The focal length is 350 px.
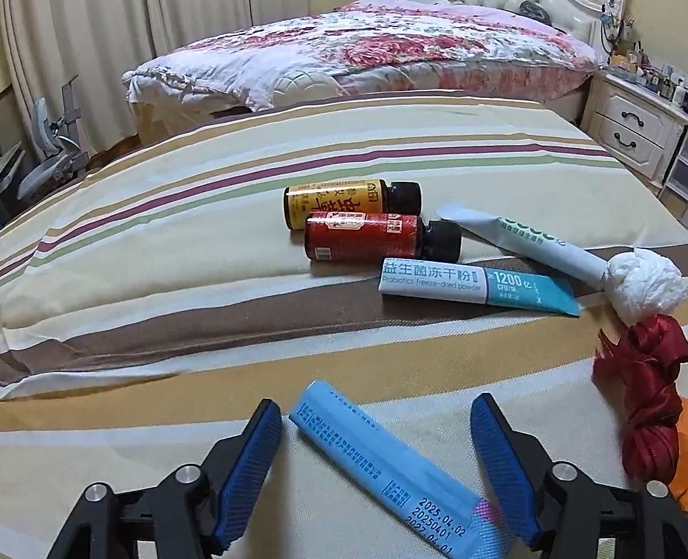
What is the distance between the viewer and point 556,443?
0.10 metres

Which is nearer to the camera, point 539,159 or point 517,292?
point 517,292

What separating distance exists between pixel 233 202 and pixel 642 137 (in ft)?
6.02

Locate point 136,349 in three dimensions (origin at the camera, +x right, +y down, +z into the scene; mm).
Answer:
(-102, 31, 144)

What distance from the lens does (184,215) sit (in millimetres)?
213

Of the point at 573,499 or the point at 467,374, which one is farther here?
the point at 467,374

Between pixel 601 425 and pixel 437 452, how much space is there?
0.07 m

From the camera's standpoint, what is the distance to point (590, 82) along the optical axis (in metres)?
1.16

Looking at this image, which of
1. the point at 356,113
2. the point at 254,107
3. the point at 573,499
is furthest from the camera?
the point at 254,107

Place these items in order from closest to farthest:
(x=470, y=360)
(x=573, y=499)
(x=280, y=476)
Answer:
(x=573, y=499) < (x=280, y=476) < (x=470, y=360)

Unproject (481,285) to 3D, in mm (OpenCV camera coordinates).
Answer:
(58, 2, 138)

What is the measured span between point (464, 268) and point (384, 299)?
38mm

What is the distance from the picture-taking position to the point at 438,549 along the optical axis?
8.2 centimetres

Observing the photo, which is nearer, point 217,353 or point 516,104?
point 217,353

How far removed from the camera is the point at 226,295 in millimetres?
161

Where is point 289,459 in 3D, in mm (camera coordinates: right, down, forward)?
(-20, 62, 108)

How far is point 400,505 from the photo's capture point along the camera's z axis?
0.09 m

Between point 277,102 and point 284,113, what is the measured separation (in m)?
0.14

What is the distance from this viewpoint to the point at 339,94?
480 millimetres

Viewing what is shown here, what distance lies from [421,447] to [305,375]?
0.05 meters

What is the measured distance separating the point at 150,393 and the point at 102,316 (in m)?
0.07

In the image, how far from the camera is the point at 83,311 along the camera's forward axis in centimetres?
16.7

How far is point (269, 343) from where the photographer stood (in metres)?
0.14
